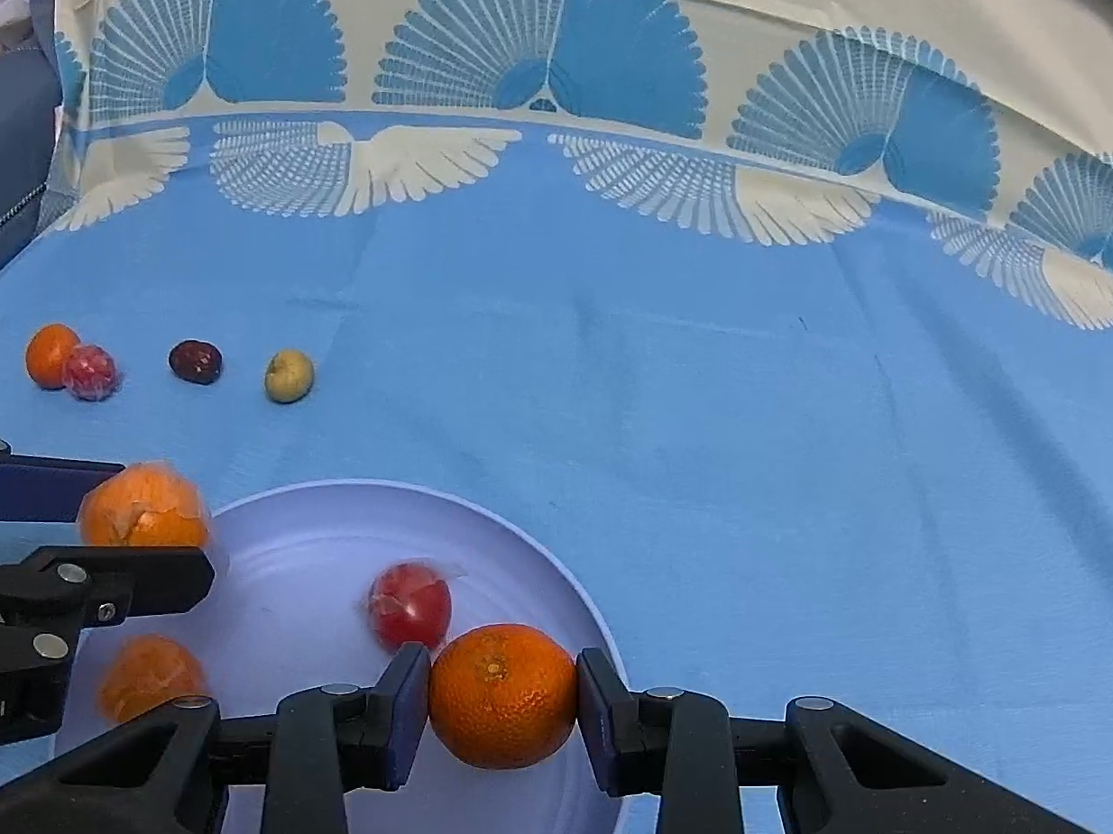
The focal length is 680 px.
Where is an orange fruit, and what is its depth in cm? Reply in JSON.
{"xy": [501, 686], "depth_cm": 13.2}
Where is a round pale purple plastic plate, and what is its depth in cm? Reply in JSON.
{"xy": [281, 625], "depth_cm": 24.3}
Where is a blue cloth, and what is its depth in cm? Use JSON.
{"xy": [837, 471], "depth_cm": 29.4}
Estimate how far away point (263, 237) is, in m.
0.427
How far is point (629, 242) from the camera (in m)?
0.410
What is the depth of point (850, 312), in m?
0.371
